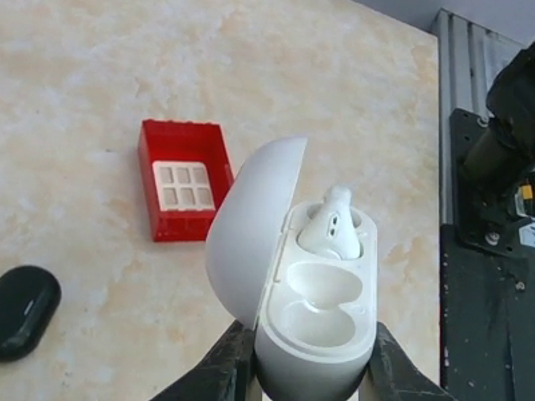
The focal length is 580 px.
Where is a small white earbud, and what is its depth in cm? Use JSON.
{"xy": [329, 235], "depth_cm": 13.3}
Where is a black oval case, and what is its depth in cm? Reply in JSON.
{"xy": [18, 309], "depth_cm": 35.2}
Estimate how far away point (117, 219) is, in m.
0.438
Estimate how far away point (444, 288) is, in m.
0.514
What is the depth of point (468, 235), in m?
0.552
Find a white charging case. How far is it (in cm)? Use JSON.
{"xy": [301, 296], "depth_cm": 12.0}
